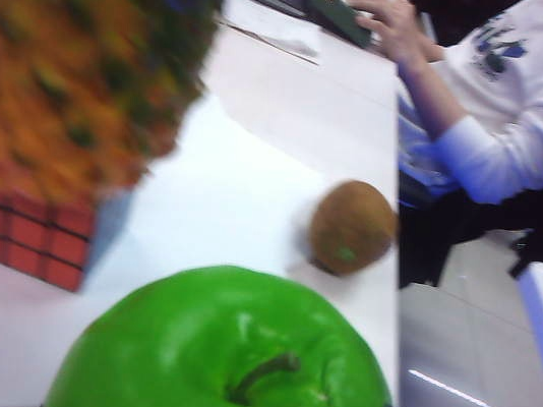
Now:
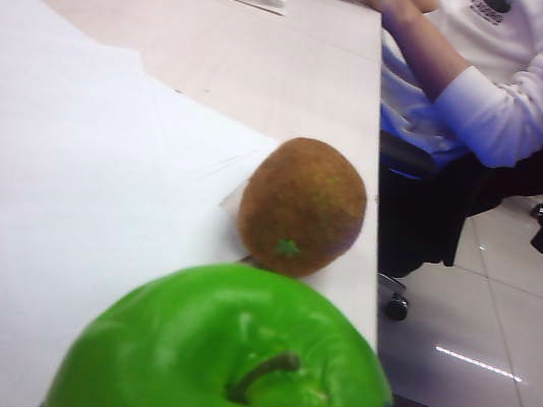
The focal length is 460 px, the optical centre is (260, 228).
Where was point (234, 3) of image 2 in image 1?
[279, 51]
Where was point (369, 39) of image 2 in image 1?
[387, 88]
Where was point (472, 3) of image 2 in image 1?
[472, 60]
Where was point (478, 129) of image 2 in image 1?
[470, 170]
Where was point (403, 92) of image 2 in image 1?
[407, 130]
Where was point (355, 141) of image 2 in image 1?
[379, 178]
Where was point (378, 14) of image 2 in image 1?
[394, 64]
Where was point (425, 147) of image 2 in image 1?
[423, 179]
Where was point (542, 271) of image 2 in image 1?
[516, 299]
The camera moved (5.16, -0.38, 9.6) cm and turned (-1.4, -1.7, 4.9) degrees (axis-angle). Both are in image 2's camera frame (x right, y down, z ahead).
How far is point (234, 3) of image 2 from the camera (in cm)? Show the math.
Same point in image 1: (279, 51)
Lens distortion: small
With the camera's turn undone = (279, 51) rotated by (1.4, 1.7, -4.9) degrees = (277, 36)
Disparity in x = 277 − 234 = 43 px
Pixels from centre = 277 − 260 = 17 px
Depth = (focal length × move right − pixels from centre × move ahead) ÷ disparity = (460 × 5.16 − 17 × 9.6) ÷ 43 = (2373.6 − 163.2) ÷ 43 = 2210.4 ÷ 43 = 51.4 cm
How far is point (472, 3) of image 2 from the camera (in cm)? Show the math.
Same point in image 1: (472, 60)
Lens distortion: small
With the camera's turn undone = (472, 60) rotated by (1.4, 1.7, -4.9) degrees = (475, 26)
Disparity in y = 26 − 3 = 23 px
Pixels from centre = 26 − 228 = -202 px
Depth = (focal length × move down − pixels from centre × move ahead) ÷ disparity = (460 × (-0.38) − (-202) × 9.6) ÷ 23 = (-174.8 − (-1939.2)) ÷ 23 = 1764.4 ÷ 23 = 76.7 cm
